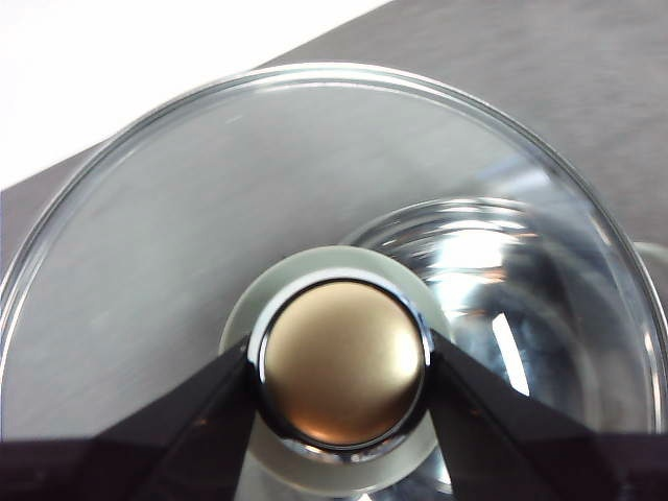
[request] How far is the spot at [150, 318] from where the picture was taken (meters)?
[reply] 0.468
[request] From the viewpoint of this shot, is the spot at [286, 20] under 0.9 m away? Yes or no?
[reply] Yes
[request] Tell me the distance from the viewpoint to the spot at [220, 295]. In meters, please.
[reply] 0.485
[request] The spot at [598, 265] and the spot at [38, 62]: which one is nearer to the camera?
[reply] spot at [598, 265]
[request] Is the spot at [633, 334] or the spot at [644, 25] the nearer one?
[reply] spot at [633, 334]
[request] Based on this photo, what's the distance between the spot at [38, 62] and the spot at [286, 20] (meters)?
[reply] 0.276
